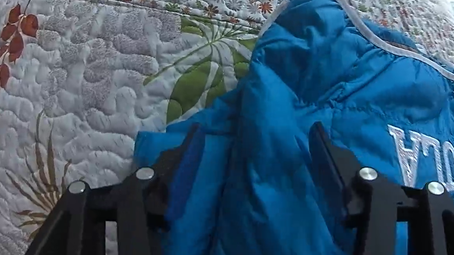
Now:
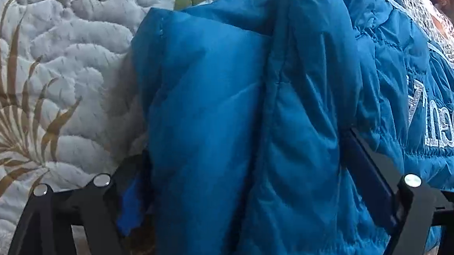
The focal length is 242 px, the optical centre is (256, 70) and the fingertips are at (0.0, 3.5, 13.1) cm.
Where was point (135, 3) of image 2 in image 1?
[135, 116]
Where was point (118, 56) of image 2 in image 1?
[126, 162]
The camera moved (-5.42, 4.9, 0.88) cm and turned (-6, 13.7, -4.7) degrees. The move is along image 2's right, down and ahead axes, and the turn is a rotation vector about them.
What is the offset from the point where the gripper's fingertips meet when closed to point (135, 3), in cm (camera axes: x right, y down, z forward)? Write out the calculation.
Match in image 1: (135, 116)
Lens distortion: large, but it mostly cancels out here
Without the rotation = (135, 116) rotated by (6, -13.7, 4.7) degrees = (50, 81)
Disparity in x = 50 − 135 = -85 px
Pixels from centre = 50 − 256 = -206 px
Depth = (focal length × move right − pixels from centre × move ahead) / disparity = (242 × (-5.42) − (-206) × 0.88) / (-85) = (-1311.64 − (-181.28)) / (-85) = -1130.36 / (-85) = 13.3 cm
Right of the camera ≈ -7.5 cm
Down from the camera ≈ -4.1 cm
From the fingertips = (right, down, depth) − fingertips = (-7.5, -4.1, 13.3) − (0.0, 3.5, 13.1) = (-7.5, -7.6, 0.2) cm
Between the fingers? no
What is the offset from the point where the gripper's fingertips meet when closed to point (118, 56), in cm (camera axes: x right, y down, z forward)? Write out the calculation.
Match in image 1: (126, 162)
Lens distortion: too large to triangulate
Estimated depth ≈ 11.3 cm
Right of the camera ≈ -7.3 cm
Down from the camera ≈ -0.7 cm
From the fingertips = (right, down, depth) − fingertips = (-7.3, -0.7, 11.3) − (0.0, 3.5, 13.1) = (-7.3, -4.2, -1.8) cm
Between the fingers? no
